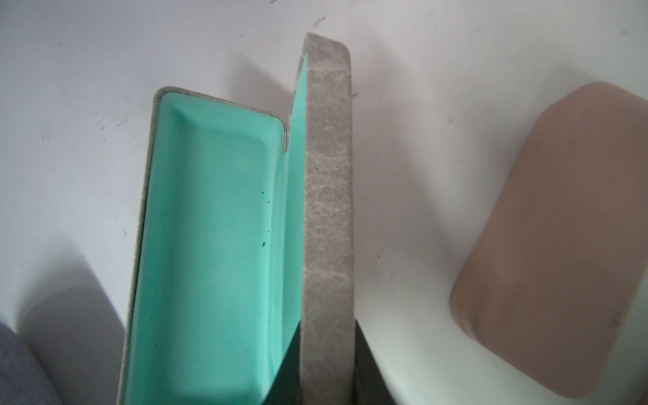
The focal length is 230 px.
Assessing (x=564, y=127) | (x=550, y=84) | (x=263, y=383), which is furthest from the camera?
(x=550, y=84)

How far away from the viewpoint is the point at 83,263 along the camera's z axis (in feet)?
0.53

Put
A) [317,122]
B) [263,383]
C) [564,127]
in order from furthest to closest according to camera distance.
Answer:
[564,127], [263,383], [317,122]

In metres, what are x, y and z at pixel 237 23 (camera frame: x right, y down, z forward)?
(-0.067, -0.128, 0.175)

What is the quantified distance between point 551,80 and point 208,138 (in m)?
0.23

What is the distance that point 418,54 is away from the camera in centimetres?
16.7

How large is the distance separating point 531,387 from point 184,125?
9.89 inches

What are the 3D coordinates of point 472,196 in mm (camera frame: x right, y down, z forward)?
(101, -3, 154)

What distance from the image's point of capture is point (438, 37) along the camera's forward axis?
16.8 cm

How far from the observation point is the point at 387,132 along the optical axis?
0.529ft

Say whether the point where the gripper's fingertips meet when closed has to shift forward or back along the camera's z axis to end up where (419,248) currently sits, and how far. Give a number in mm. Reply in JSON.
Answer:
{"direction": "forward", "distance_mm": 57}

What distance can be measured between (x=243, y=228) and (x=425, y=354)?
13.8 centimetres

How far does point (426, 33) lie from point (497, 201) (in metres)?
0.12

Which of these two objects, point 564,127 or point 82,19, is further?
point 82,19

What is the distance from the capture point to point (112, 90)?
17.4cm

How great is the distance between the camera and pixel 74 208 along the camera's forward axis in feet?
0.54

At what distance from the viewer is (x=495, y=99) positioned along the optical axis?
16.2cm

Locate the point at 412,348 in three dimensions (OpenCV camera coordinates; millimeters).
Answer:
(58, 90, 148)

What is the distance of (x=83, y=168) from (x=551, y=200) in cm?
31.1

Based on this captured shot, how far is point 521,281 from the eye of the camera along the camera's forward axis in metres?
0.12

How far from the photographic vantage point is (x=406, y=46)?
16.8 cm

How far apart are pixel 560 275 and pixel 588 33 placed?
17.1 cm

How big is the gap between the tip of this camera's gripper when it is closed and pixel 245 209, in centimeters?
6.8

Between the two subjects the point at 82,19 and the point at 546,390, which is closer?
the point at 546,390

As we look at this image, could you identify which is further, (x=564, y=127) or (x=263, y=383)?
(x=564, y=127)

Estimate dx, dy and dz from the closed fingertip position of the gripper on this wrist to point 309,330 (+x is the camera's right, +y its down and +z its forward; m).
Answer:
(-0.004, -0.021, -0.039)

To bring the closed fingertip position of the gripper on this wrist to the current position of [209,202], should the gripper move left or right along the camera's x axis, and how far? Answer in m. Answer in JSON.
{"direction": "left", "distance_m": 0.059}
